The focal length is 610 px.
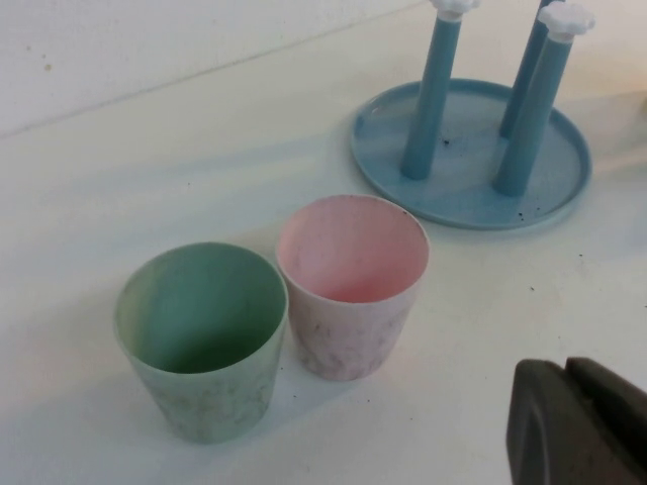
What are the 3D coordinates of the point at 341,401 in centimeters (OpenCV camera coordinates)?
(1.2, 8.4, 34.0)

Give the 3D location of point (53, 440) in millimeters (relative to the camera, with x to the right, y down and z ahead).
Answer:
(-140, 100, 323)

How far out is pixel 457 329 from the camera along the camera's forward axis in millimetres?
374

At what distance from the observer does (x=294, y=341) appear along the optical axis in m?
0.346

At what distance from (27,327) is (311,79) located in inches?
13.01

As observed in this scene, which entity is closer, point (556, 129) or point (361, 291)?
point (361, 291)

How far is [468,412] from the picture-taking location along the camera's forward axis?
0.336 m

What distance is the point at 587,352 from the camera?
0.365 meters

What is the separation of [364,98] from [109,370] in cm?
32.6

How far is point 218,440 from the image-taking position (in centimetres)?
31.9

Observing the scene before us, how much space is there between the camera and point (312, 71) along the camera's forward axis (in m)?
0.577

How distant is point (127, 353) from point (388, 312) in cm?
12.1

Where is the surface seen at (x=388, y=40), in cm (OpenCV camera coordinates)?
(7.0, -21.3, 62.2)

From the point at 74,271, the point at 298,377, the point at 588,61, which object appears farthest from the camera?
the point at 588,61

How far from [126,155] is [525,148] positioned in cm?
30.0

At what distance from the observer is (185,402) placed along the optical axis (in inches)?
11.13

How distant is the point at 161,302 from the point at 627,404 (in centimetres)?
25.0

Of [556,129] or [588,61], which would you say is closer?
[556,129]

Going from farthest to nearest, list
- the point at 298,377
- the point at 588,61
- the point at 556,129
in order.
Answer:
the point at 588,61 → the point at 556,129 → the point at 298,377

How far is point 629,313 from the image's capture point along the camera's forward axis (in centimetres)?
38.6

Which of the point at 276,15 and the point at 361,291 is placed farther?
the point at 276,15

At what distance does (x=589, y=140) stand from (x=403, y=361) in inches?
11.20

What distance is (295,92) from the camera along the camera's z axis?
551 millimetres
